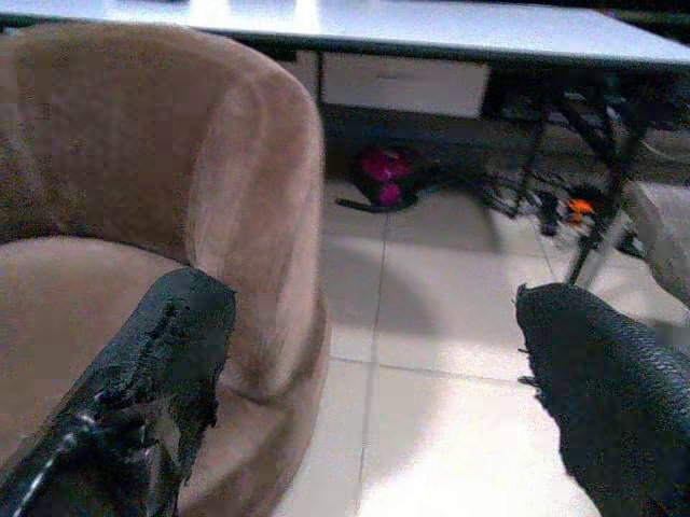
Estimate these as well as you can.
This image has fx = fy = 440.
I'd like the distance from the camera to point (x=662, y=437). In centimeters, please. 6.0
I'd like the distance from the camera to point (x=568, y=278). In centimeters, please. 110.9
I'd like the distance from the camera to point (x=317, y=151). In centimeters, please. 57.2
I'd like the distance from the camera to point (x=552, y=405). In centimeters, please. 9.0
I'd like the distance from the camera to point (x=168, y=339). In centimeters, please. 7.0
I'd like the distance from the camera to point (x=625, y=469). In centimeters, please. 6.7
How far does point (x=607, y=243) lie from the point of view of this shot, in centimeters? 108.7
